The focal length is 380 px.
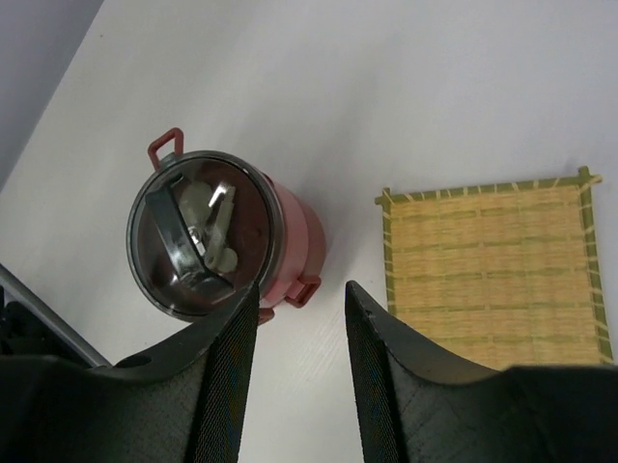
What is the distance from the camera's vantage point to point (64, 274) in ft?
1.90

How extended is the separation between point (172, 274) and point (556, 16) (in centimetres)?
49.3

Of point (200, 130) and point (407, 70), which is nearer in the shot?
point (407, 70)

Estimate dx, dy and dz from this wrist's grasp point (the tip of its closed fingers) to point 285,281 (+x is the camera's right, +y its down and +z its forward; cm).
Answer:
(-1.6, 2.0, 17.6)

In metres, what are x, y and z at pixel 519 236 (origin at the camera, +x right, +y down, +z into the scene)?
(0.227, 0.002, 0.404)

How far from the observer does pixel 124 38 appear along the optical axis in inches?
23.28

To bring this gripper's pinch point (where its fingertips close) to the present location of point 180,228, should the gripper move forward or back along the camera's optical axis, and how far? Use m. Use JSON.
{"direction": "forward", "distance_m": 0.133}

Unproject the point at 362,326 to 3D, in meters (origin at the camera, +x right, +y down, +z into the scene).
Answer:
(0.015, 0.026, 0.107)

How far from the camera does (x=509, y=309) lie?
401 mm

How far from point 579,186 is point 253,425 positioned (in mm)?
458

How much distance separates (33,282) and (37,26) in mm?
419

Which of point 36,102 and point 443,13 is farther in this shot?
point 36,102

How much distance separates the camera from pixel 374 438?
3.48 inches

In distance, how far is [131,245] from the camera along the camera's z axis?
33.2cm

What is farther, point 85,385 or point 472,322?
point 472,322

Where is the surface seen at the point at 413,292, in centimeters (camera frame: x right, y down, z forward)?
(11.9, 6.6, 42.8)

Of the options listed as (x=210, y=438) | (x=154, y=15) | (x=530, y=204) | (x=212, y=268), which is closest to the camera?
(x=210, y=438)

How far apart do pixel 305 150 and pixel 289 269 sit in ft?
0.70

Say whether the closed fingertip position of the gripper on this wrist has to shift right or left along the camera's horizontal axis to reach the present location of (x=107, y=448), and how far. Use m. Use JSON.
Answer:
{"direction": "left", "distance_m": 0.019}

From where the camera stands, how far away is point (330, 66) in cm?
48.9

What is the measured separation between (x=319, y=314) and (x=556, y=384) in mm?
436

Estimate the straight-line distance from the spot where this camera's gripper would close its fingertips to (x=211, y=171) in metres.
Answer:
0.21

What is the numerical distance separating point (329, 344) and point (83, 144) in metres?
0.49

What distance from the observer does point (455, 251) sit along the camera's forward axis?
42.2cm

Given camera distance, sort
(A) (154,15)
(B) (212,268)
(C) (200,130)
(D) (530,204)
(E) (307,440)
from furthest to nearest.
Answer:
(A) (154,15) > (C) (200,130) > (E) (307,440) > (D) (530,204) > (B) (212,268)

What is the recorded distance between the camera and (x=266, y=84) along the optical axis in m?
0.51

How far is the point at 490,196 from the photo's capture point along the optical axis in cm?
41.4
